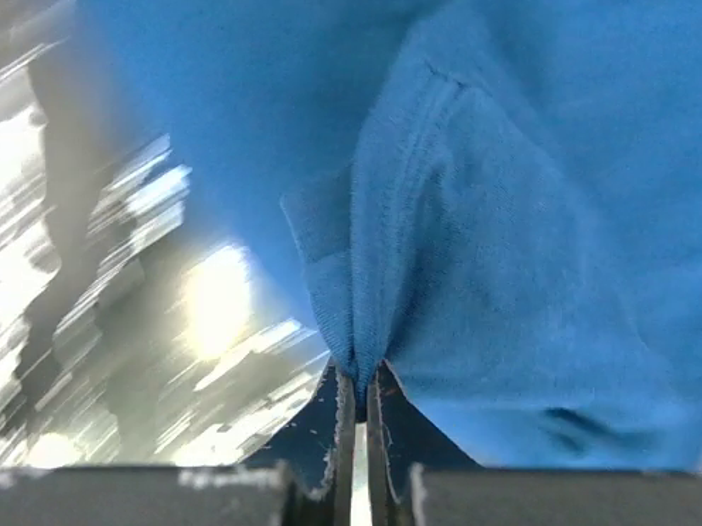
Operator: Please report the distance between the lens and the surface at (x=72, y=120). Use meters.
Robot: Approximately 0.232 meters.
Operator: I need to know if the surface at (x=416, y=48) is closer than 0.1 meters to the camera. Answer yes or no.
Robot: No.
